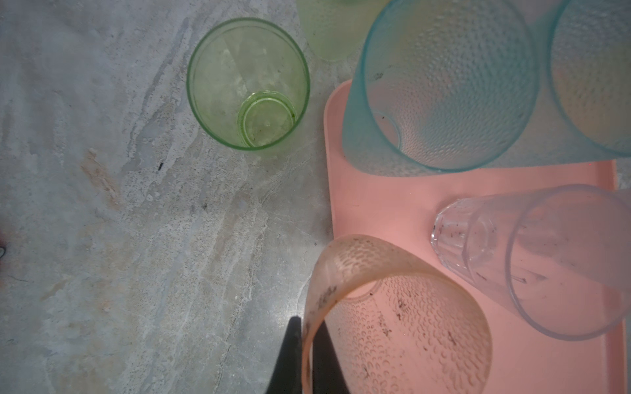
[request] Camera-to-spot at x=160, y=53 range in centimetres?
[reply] 20.7cm
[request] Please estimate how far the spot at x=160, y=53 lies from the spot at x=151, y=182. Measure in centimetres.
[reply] 11.4cm
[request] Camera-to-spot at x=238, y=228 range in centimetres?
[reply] 21.2cm
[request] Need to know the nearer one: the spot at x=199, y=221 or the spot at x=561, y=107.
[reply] the spot at x=561, y=107
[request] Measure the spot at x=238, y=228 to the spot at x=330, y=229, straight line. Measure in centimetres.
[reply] 8.9cm
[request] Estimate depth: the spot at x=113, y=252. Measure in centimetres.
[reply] 20.9cm
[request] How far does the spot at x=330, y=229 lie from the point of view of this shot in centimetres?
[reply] 21.4cm
